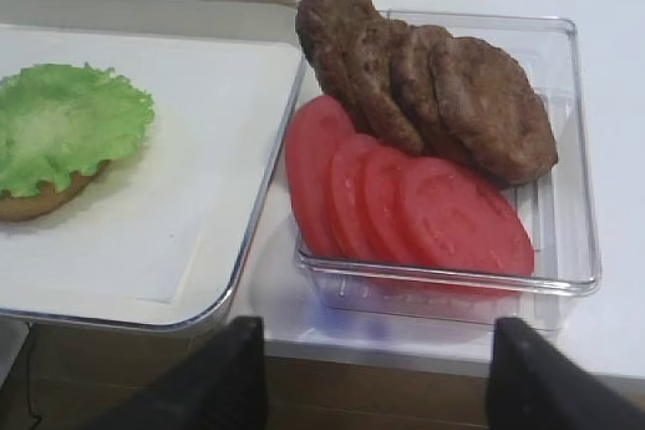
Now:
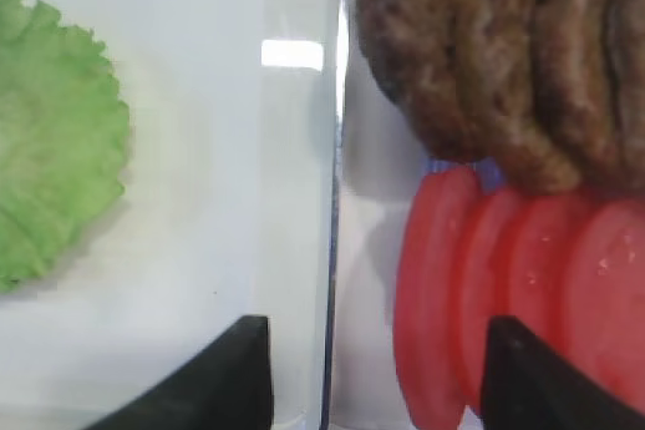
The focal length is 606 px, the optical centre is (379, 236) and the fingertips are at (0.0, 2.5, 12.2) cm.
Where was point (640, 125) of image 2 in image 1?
[445, 92]
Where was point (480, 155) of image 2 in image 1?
[359, 112]
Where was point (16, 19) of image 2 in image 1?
[102, 80]
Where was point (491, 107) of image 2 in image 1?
[362, 70]
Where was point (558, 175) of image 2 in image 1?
[405, 128]
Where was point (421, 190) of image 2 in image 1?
[306, 105]
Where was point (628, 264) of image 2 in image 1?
[450, 192]
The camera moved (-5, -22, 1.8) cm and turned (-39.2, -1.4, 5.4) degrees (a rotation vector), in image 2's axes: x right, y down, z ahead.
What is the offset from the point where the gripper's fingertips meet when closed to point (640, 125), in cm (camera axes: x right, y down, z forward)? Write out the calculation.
Match in image 1: (445, 92)
Lens distortion: small
Corrected for the turn = (445, 92) rotated by (39.2, 1.4, -5.4) degrees = (455, -570)
Shift in y = -570 - 125 = -695 px
Pixels from centre = -570 - 236 = -806 px
Depth = (focal length * move down - pixels from centre * move ahead) / shift = (606 * (-22) - (-806) * 1.8) / (-695) = (-13332 - (-1450.8)) / (-695) = -11881.2 / (-695) = 17.1 cm
Right of the camera = (x - centre x) * depth / focal length = (640 - 379) * 17.1 / 606 = 7.4 cm
Down from the camera = (y - centre y) * depth / focal length = (125 - 236) * 17.1 / 606 = -3.1 cm
Offset = (right, down, depth) - fingertips = (7.4, -3.1, 17.1) - (0.0, 2.5, 12.2) = (7.4, -5.6, 4.9) cm
Is that point where the fingertips would close? no
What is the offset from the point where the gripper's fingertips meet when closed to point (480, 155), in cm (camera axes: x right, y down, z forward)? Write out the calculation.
Match in image 1: (359, 112)
Lens distortion: small
Corrected for the turn = (359, 112) rotated by (39.2, 1.4, -5.4) degrees = (322, -501)
Shift in y = -501 - 155 = -656 px
Pixels from centre = -501 - 236 = -737 px
Depth = (focal length * move down - pixels from centre * move ahead) / shift = (606 * (-22) - (-737) * 1.8) / (-656) = (-13332 - (-1326.6)) / (-656) = -12005.4 / (-656) = 18.3 cm
Right of the camera = (x - centre x) * depth / focal length = (480 - 379) * 18.3 / 606 = 3.1 cm
Down from the camera = (y - centre y) * depth / focal length = (155 - 236) * 18.3 / 606 = -2.4 cm
Offset = (right, down, depth) - fingertips = (3.1, -2.4, 18.3) - (0.0, 2.5, 12.2) = (3.1, -4.9, 6.1) cm
Is that point where the fingertips would close? no
